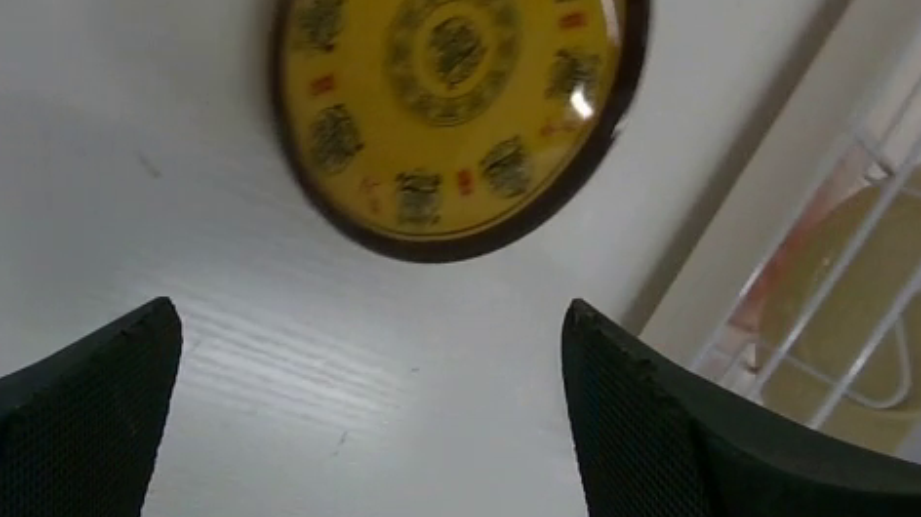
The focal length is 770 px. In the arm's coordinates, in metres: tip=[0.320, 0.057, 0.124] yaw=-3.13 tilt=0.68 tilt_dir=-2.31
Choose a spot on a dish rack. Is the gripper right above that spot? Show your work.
Dish rack: at (845, 291)
Going straight down, the gripper lands at: (201, 152)
Gap right in the image ≈ 0.227 m
Gap up in the image ≈ -0.067 m
Image right, in the arm's axes = (cos(yaw), sin(yaw)) = (cos(-3.13), sin(-3.13)) = (-1.000, -0.012)
Image up, in the arm's axes = (-sin(yaw), cos(yaw)) = (0.012, -1.000)
Move = gap right × image right + gap up × image up = 0.227 × (-1.000, -0.012) + (-0.067) × (0.012, -1.000) = (-0.228, 0.064) m
New position = tip + move = (0.320, 0.057) + (-0.228, 0.064) = (0.092, 0.121) m
Distance to move = √((-0.228)² + 0.064²) = 0.237 m
Lined up (within 0.02 m)? 0.237 ≥ 0.02, so no
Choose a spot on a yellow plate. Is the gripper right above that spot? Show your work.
Yellow plate: at (459, 43)
Going straight down, the gripper lands at: (201, 152)
Gap right in the image ≈ 0.091 m
Gap up in the image ≈ 0.028 m
Image right, in the arm's axes = (cos(yaw), sin(yaw)) = (cos(-3.13), sin(-3.13)) = (-1.000, -0.012)
Image up, in the arm's axes = (-sin(yaw), cos(yaw)) = (0.012, -1.000)
Move = gap right × image right + gap up × image up = 0.091 × (-1.000, -0.012) + 0.028 × (0.012, -1.000) = (-0.091, -0.029) m
New position = tip + move = (0.320, 0.057) + (-0.091, -0.029) = (0.229, 0.028) m
Distance to move = √((-0.091)² + (-0.029)²) = 0.096 m
Lined up (within 0.02 m)? 0.096 ≥ 0.02, so no
